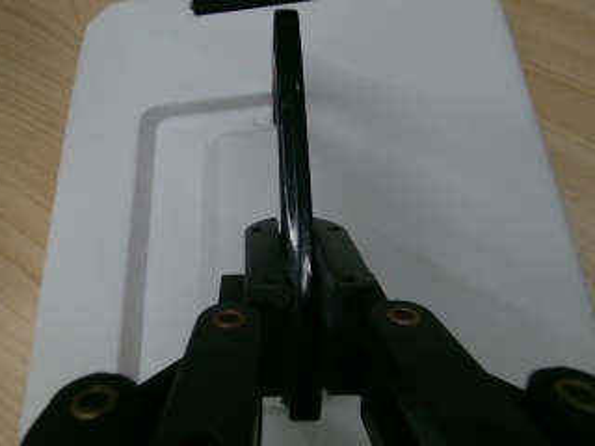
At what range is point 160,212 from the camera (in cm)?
16.4

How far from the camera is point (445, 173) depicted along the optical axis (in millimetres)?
162

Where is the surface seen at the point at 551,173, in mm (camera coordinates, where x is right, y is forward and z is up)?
(94, 160, 18)

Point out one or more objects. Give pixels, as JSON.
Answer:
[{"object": "black latch", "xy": [244, 2]}]

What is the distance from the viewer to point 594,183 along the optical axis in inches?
6.51

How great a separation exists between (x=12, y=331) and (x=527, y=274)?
20.6 cm

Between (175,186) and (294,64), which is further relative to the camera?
(175,186)

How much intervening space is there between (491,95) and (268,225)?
115 millimetres

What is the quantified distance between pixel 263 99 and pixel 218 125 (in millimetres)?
22

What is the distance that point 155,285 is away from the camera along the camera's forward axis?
0.156 meters

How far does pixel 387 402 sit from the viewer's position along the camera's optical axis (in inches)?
2.72

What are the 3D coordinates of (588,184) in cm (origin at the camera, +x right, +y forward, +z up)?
(11.1, 16.5, 1.5)

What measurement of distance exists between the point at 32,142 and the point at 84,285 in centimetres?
8.7

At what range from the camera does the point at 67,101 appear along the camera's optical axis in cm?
19.2

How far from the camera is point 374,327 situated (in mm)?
70

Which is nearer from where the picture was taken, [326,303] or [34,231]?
[326,303]

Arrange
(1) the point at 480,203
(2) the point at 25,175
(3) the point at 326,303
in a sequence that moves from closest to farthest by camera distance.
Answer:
1. (3) the point at 326,303
2. (1) the point at 480,203
3. (2) the point at 25,175

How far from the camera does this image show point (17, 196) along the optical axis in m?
0.179
